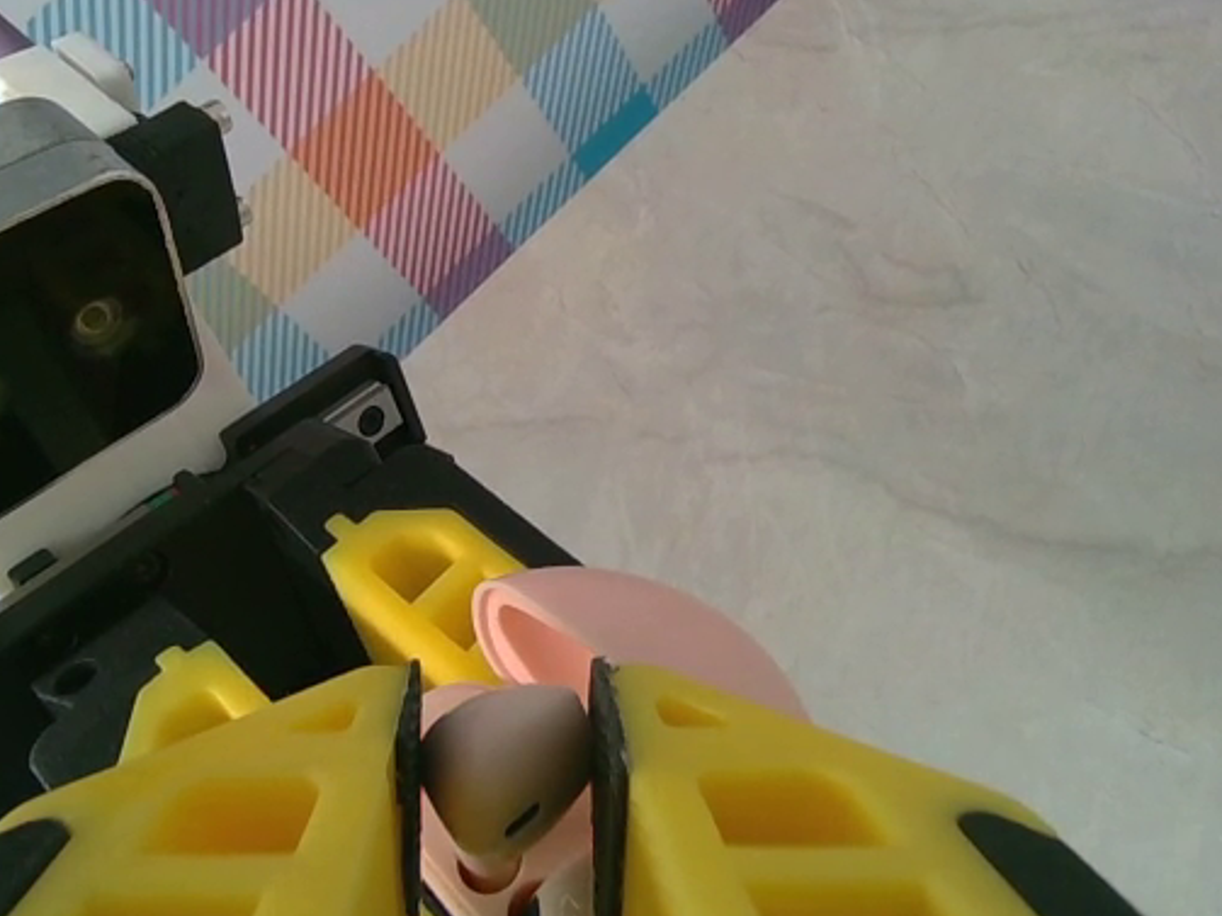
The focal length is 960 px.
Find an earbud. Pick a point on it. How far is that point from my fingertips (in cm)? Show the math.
Where the fingertips would meet: pixel (506, 718), depth ≈ 9.3 cm
Earbud: pixel (506, 761), depth ≈ 8.2 cm
Ahead = object depth - fingertip depth = 8.2 - 9.3 = -1.1 cm
Right of the fingertips ≈ 0.0 cm
Down from the fingertips ≈ 0.0 cm
Straight-line distance = √(ahead² + right² + down²) = √((-1.1)² + 0.0² + 0.0²) = 1.1 cm
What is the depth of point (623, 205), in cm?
71.1
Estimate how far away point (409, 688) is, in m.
0.08
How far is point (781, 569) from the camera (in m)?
0.47
